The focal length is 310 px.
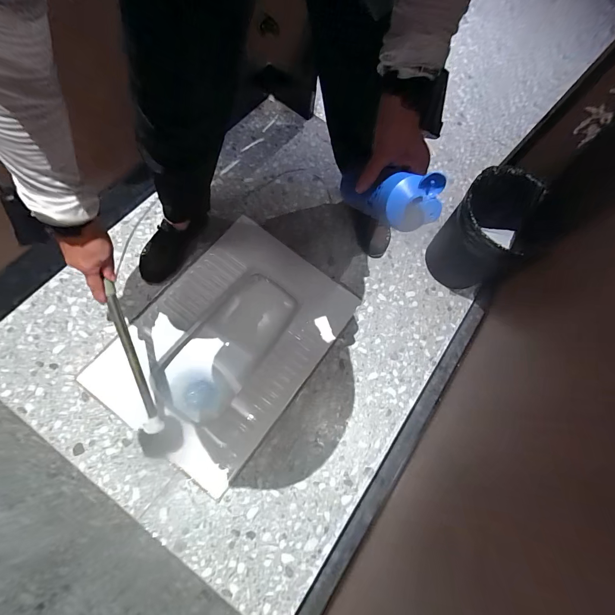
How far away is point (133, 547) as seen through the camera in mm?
568

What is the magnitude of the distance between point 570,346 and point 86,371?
924mm

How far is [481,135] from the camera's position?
48.36 inches

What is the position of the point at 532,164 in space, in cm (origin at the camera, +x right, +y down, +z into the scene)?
(49.5, -31.3, 68.3)

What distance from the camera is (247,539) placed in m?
0.651

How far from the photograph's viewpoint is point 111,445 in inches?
26.70

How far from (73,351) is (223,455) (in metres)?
0.430

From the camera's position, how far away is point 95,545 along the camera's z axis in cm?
51.1

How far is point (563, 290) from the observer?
539mm

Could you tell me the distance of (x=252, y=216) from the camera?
87.9cm

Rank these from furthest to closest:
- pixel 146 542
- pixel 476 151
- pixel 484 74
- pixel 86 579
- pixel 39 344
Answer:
1. pixel 484 74
2. pixel 476 151
3. pixel 39 344
4. pixel 146 542
5. pixel 86 579

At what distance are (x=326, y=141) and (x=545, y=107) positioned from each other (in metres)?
0.972

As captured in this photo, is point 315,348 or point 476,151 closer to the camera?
point 315,348

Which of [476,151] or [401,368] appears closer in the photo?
[401,368]

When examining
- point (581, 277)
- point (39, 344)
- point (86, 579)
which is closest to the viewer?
point (86, 579)

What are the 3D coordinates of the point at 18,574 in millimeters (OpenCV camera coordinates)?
(-361, 333, 388)

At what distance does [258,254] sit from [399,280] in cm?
39.8

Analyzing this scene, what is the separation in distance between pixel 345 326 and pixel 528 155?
56.1 centimetres

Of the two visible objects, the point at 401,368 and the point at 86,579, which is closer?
the point at 86,579

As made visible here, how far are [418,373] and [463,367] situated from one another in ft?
0.473

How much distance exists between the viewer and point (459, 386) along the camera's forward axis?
2.038 ft

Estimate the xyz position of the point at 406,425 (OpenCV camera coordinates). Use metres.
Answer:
(0.237, 0.283, 0.745)

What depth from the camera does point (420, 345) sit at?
0.815m
